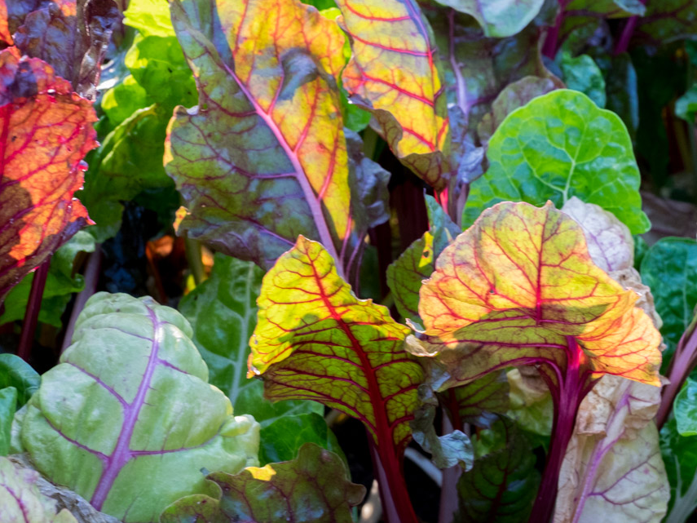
the leafy vegetable @ x=134, y=414, width
Answer in centimetres. 14.6
Next, the distance between the glossy leaf surface @ x=390, y=41 and the broad rounded leaf @ x=258, y=113. Answer in centimetres. 11.9
Quick one: depth of the leafy vegetable @ x=134, y=414, in centimetres? 91.8
